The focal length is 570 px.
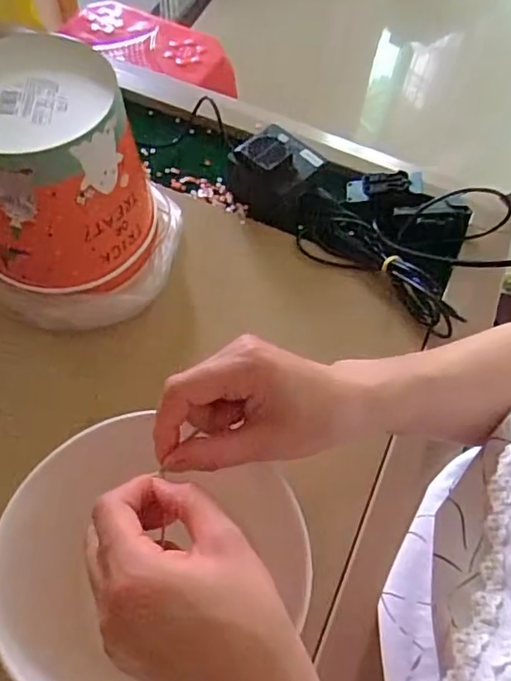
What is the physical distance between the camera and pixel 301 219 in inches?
22.94

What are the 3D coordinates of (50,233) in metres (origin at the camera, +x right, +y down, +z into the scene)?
(-0.156, -0.081, 0.430)

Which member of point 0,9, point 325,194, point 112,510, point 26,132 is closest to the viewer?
point 112,510

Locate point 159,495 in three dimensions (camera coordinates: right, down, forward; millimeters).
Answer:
(-48, 77, 281)

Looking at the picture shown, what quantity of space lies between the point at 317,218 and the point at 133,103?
10.35 inches

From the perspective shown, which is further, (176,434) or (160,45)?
(160,45)

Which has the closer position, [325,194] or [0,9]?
[325,194]

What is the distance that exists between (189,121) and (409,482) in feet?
1.491

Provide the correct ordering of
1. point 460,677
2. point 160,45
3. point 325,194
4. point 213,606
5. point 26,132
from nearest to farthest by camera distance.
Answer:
point 213,606
point 460,677
point 26,132
point 325,194
point 160,45

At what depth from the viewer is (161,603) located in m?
0.228

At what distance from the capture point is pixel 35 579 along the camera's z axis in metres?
0.304

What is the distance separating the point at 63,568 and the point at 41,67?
1.177ft

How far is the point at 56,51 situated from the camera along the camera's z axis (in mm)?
440

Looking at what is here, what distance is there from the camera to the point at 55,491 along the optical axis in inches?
12.53

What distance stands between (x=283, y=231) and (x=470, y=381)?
0.879ft

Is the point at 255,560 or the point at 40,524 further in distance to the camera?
the point at 40,524

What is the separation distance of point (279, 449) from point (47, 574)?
14.5 centimetres

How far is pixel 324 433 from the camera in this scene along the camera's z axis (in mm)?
314

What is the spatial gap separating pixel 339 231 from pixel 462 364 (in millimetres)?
228

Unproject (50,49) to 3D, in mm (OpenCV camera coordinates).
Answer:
(-159, -225, 440)

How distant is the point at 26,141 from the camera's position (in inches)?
15.20

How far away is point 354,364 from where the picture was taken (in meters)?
0.358

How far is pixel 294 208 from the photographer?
0.580 metres
